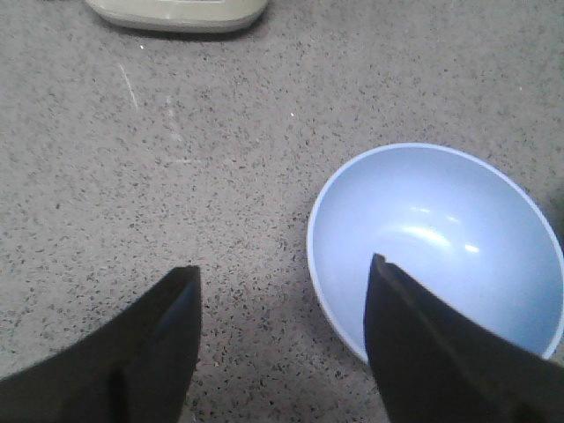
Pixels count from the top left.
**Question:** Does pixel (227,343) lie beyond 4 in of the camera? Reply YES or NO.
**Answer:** YES

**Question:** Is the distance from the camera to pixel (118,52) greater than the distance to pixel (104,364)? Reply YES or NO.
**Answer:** YES

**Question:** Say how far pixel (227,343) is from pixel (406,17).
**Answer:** around 12.6 in

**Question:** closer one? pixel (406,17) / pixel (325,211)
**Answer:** pixel (325,211)

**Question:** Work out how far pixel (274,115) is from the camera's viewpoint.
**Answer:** around 12.8 in

